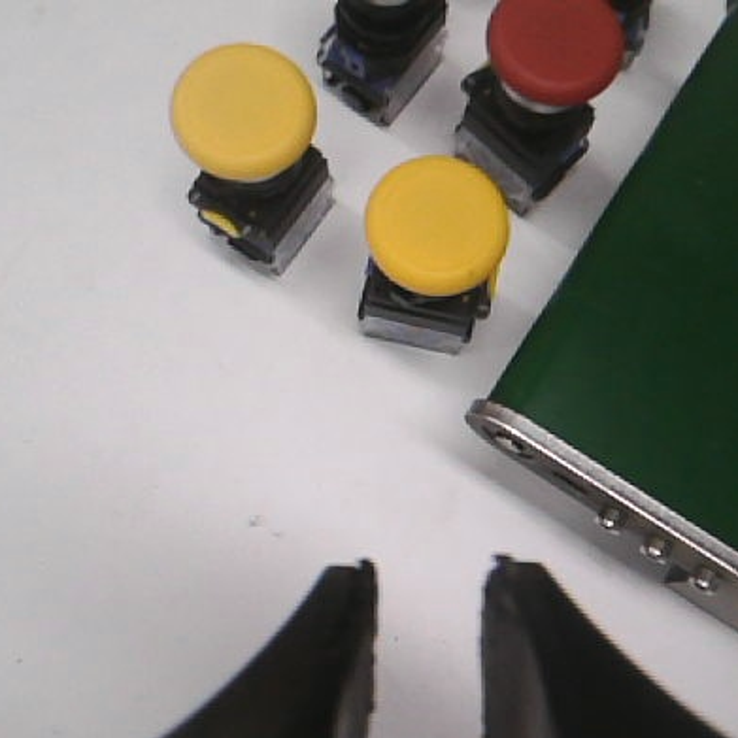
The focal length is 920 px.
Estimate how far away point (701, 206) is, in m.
0.257
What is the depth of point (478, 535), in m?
0.301
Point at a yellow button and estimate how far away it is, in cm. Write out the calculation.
Location: (244, 108)
Opposite edges: (172, 112), (316, 112)
Apparent size = 316 - 172 = 144 px
Real size ≈ 3.7 cm
Distance = focal length · real size / apparent size = 920 · 3.7 / 144 = 23.6 cm
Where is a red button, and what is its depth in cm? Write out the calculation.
Location: (553, 48)
Opposite edges: (489, 52), (621, 52)
Apparent size = 621 - 489 = 132 px
Real size ≈ 3.6 cm
Distance = focal length · real size / apparent size = 920 · 3.6 / 132 = 25.1 cm
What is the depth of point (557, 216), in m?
0.325
